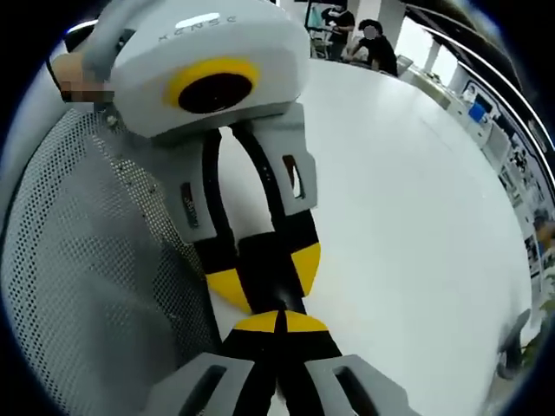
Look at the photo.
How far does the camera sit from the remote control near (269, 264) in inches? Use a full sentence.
The distance from the camera to the remote control near (269, 264) is 5.2 inches.
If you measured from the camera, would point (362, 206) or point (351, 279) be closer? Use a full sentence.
In the comparison between point (362, 206) and point (351, 279), the closer to the camera is point (351, 279).
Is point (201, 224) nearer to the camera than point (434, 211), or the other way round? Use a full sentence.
Between point (434, 211) and point (201, 224), the one more in the foreground is point (201, 224).
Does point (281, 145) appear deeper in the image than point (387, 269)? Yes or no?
No.
